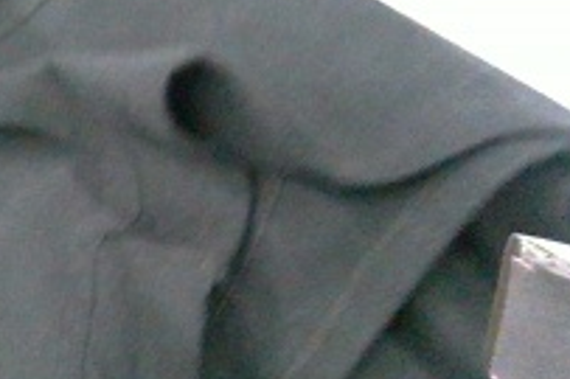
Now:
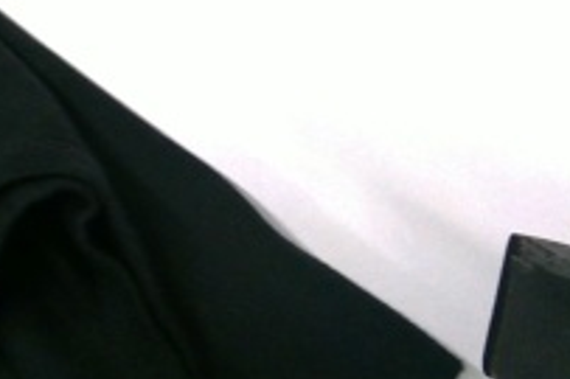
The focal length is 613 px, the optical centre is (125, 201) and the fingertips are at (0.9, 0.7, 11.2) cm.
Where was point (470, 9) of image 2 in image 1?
out of view
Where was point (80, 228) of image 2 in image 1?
[568, 193]
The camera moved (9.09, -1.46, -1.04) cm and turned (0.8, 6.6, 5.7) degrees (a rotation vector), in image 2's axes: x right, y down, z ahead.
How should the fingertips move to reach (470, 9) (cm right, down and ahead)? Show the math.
In image 1: out of view, so can't triangulate
Depth by eye ~ 19.3 cm
Right of the camera = (x - centre x) * depth / focal length = (470 - 125) * 19.3 / 613 = 10.9 cm
Down from the camera = (y - centre y) * depth / focal length = (9 - 201) * 19.3 / 613 = -6.0 cm
From the fingertips = (right, down, depth) - fingertips = (10.9, -6.0, 19.3) - (0.9, 0.7, 11.2) = (10.0, -6.7, 8.1) cm
Is that point where the fingertips would close? no
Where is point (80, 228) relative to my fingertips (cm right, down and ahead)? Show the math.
In image 1: (568, 193)
Lens distortion: small
Without the rotation = (568, 193) rotated by (-0.8, -6.6, -5.7) degrees = (466, 164)
Disparity in x = 466 - 80 = 386 px
Pixels from centre = 466 - 125 = 341 px
Depth = (focal length * move right - pixels from centre * move ahead) / disparity = (613 * 9.09 - 341 * (-1.04)) / 386 = (5572.17 - (-354.64)) / 386 = 5926.81 / 386 = 15.4 cm
Right of the camera = (x - centre x) * depth / focal length = (80 - 125) * 15.4 / 613 = -1.1 cm
Down from the camera = (y - centre y) * depth / focal length = (228 - 201) * 15.4 / 613 = 0.7 cm
From the fingertips = (right, down, depth) - fingertips = (-1.1, 0.7, 15.4) - (0.9, 0.7, 11.2) = (-2.0, 0.0, 4.2) cm
Is that point where the fingertips would close? no
